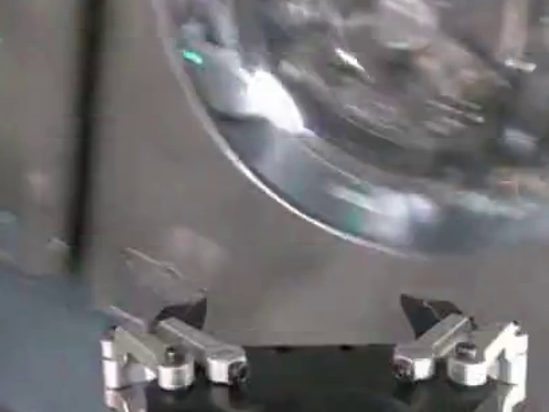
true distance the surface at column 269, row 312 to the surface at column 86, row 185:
29.6cm
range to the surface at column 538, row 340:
51.4cm
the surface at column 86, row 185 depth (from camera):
59.9cm
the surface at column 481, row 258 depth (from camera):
49.1cm
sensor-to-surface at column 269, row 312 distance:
59.6cm
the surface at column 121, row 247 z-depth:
61.6cm
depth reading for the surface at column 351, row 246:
52.5cm
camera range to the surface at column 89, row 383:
57.4cm
